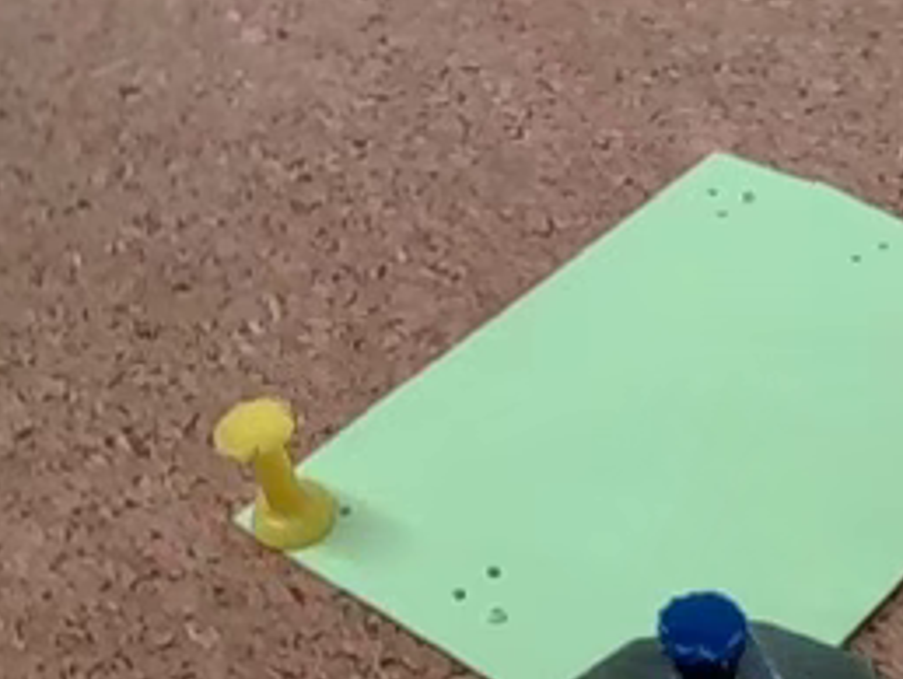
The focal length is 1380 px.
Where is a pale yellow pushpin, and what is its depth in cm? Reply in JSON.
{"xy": [274, 474], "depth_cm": 11.8}
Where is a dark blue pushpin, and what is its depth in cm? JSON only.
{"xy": [698, 631], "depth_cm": 9.8}
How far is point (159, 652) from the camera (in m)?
0.115
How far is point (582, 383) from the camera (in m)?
0.136
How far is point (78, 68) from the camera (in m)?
0.181
